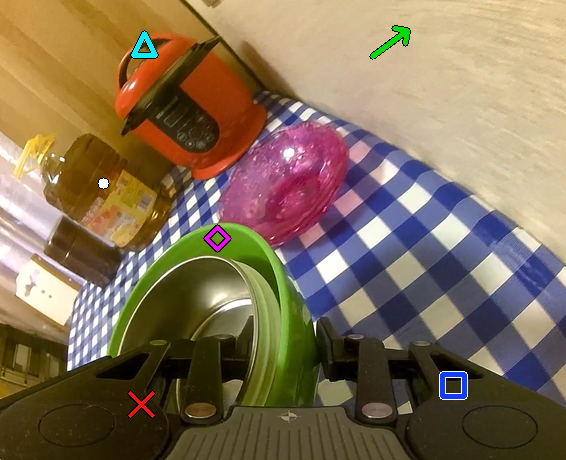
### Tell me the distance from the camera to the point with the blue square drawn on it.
5.8 centimeters.

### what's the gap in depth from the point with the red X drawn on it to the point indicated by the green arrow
10.5 centimeters.

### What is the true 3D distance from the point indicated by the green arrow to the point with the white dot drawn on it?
54.4 centimeters.

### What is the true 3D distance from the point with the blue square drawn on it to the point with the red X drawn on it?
7.4 centimeters.

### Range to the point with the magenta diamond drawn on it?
17.0 centimeters.

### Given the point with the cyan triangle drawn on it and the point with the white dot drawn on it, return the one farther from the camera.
The point with the white dot drawn on it.

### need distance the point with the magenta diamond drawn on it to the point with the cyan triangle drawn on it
46.3 centimeters.

